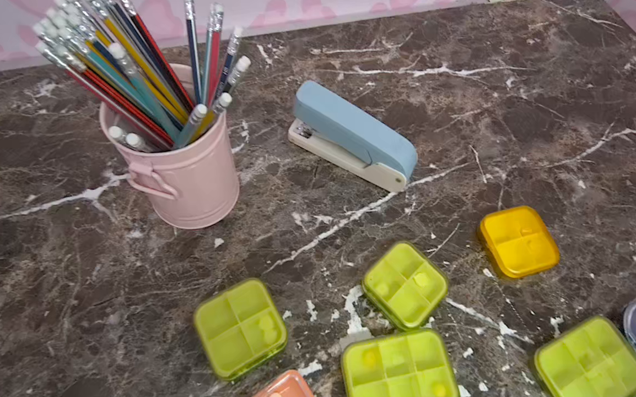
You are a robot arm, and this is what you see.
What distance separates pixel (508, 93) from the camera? The depth is 52.5cm.
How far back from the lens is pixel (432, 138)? That's 47.3cm.
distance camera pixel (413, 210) 41.6cm, roughly.
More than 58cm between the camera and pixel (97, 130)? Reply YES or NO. NO
